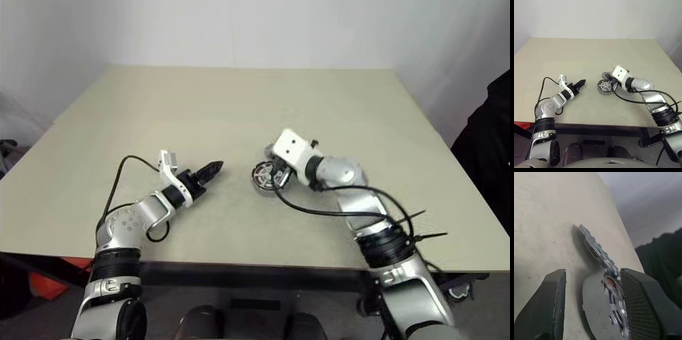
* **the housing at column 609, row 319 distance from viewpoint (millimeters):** 161
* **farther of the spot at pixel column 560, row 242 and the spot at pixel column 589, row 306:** spot at pixel column 560, row 242
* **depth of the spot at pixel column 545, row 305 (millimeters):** 68
